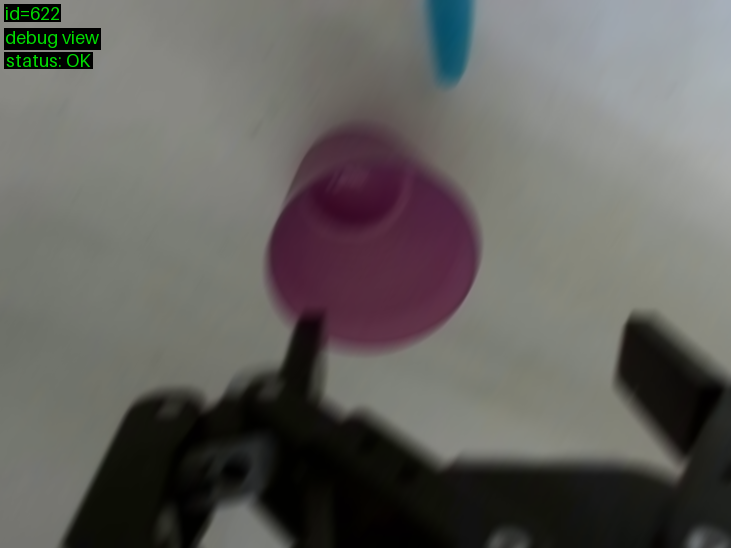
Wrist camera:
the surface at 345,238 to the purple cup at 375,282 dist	42 mm
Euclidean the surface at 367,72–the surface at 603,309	191 mm
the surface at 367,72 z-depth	246 mm
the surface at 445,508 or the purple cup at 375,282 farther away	the purple cup at 375,282
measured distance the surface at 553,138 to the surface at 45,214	247 mm
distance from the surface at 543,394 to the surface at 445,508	300 mm
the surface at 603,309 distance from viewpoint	323 mm
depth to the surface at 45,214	267 mm
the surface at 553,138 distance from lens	269 mm
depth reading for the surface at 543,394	353 mm
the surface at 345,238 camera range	278 mm
